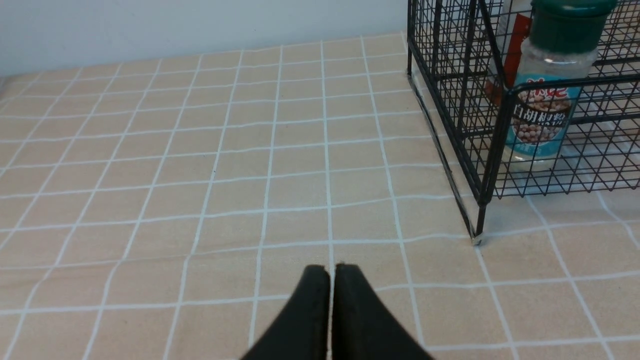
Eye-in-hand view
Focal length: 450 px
Pixel (248,92) is at a depth of 473 mm.
In camera coordinates, pixel (617,177) has a depth of 321 mm.
Of pixel (485,324) and pixel (32,100), the shallower in depth is pixel (485,324).
Pixel (95,119) appears at a camera distance of 458 mm.
As the crow flies, pixel (20,128) to pixel (248,92) is 230 mm.
